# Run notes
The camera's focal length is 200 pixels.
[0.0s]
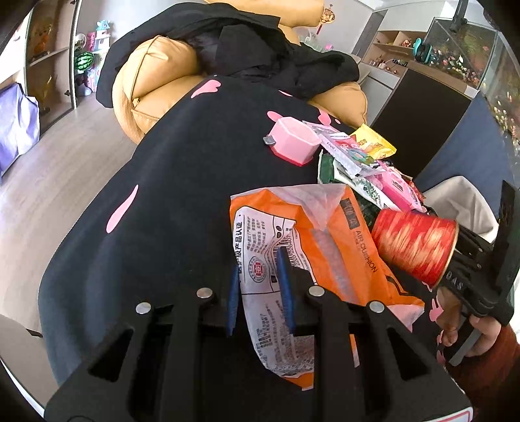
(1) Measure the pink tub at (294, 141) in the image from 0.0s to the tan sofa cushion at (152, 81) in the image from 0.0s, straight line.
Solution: 35.0 centimeters or so.
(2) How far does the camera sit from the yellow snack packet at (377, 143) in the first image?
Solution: Around 26.3 centimeters.
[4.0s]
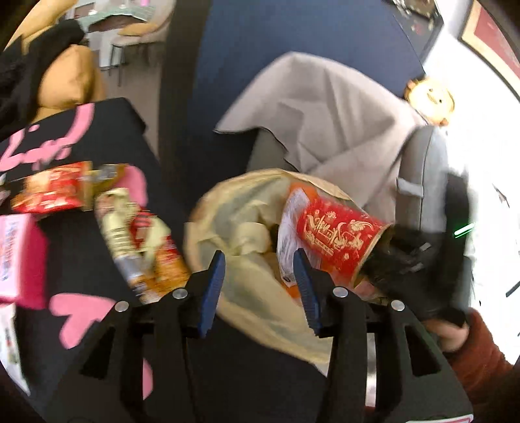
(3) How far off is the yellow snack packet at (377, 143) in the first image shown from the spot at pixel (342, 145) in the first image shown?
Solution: Roughly 8.3 centimeters in a straight line.
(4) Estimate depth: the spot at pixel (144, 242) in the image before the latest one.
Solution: 11.5 centimeters from the camera.
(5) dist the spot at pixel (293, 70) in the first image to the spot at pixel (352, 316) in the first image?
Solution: Looks like 67.1 centimeters.
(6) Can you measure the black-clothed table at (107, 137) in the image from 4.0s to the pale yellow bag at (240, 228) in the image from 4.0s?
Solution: My estimate is 23.6 centimeters.
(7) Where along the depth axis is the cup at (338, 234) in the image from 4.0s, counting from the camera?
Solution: About 16.2 centimeters from the camera.
